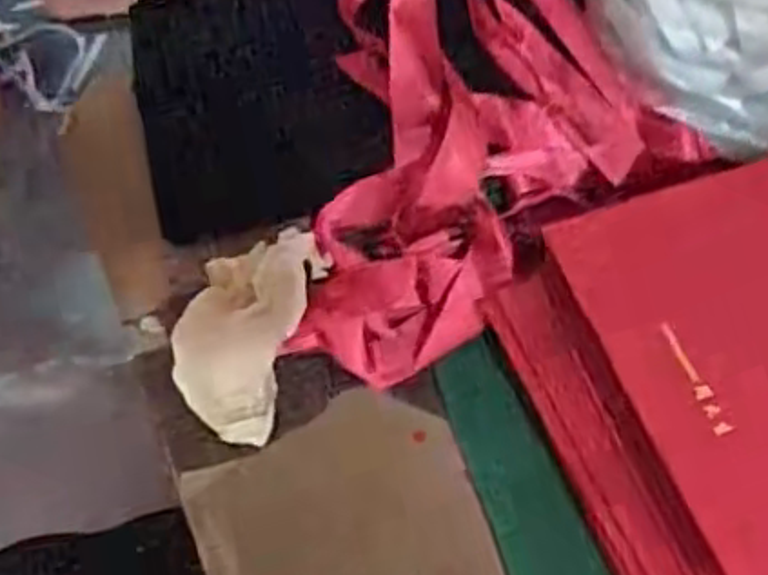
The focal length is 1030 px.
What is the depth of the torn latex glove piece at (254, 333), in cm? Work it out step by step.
Edge pixels: (298, 227), (226, 444)
True size ≈ 8.8 cm
Size in the image = √((298 − 226)² + (444 − 227)²) = 229 px
Depth = focal length × true size / size in the image = 1030 × 8.8 / 229 = 39.6 cm
